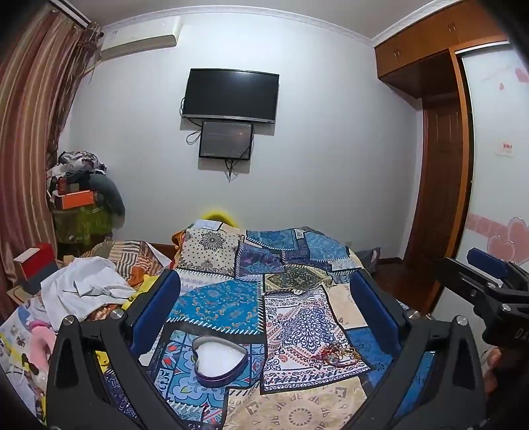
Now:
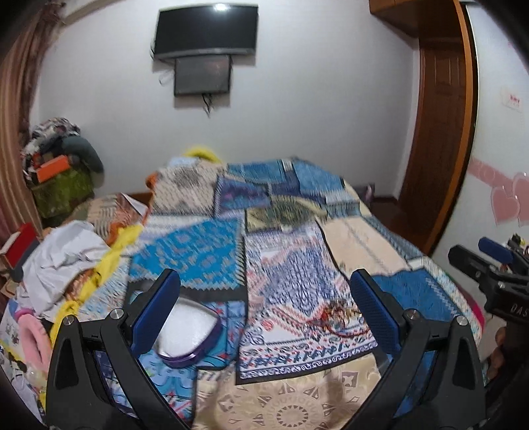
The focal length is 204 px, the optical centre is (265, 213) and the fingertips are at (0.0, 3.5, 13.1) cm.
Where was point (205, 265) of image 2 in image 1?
[232, 316]
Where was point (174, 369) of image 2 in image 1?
[208, 388]
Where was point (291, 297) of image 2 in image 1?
[300, 340]
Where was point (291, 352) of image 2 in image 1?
[300, 375]
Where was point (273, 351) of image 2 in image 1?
[287, 374]
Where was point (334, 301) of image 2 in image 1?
[332, 344]
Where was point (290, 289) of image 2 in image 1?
[300, 335]
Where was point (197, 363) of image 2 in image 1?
[228, 384]
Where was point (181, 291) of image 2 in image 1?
[214, 333]
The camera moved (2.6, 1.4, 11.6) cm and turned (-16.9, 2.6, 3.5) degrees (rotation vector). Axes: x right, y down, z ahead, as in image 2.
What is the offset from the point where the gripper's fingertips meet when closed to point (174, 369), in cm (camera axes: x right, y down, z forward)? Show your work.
Match in image 1: (208, 388)
Lens distortion: too large to triangulate
Depth ~ 18.0 cm
Right of the camera ~ -11.4 cm
Down from the camera ~ 19.6 cm
From the fingertips = (right, down, depth) - fingertips = (-11.4, 19.6, 18.0) - (0.0, 3.5, 13.1) = (-11.4, 16.1, 4.9) cm
Is that point where the fingertips would close? no
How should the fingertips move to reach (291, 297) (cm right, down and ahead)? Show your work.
Match in image 1: (300, 340)
Lens distortion: too large to triangulate
Depth ~ 25.9 cm
Right of the camera ~ 3.5 cm
Down from the camera ~ 11.4 cm
From the fingertips = (right, down, depth) - fingertips = (3.5, 11.4, 25.9) - (0.0, 3.5, 13.1) = (3.5, 7.9, 12.8) cm
Is that point where the fingertips would close? no
